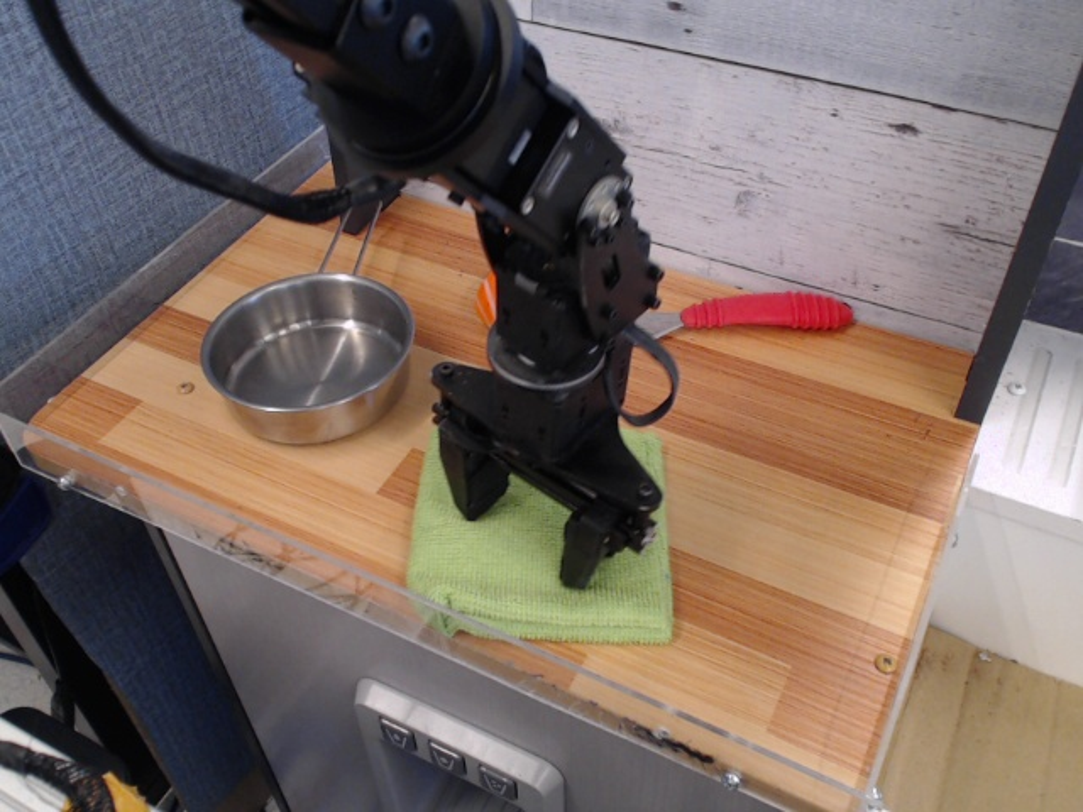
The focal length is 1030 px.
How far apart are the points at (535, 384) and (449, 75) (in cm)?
13.2
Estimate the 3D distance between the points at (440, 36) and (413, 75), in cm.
1.0
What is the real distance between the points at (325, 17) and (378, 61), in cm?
1.3
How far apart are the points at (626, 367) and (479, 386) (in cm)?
5.7
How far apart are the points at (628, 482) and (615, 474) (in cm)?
0.6
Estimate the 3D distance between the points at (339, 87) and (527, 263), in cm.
10.9
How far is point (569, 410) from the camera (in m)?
0.352
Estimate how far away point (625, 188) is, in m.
0.292
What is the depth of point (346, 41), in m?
0.189
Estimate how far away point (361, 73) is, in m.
0.198
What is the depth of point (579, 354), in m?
0.336
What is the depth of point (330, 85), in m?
0.220
